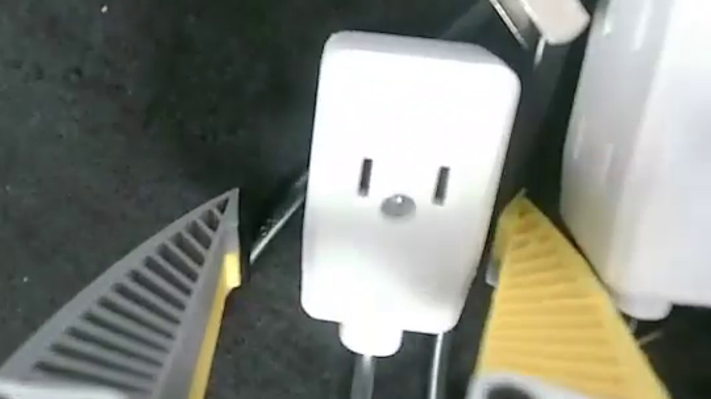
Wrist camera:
Side to side, the width of the outlet socket at (408, 136) is about three centimetres.
The longest side of the outlet socket at (408, 136) is approximately seven centimetres.
Looking at the outlet socket at (408, 136) and the black cloth at (26, 4), what sits nearer the lens is the outlet socket.
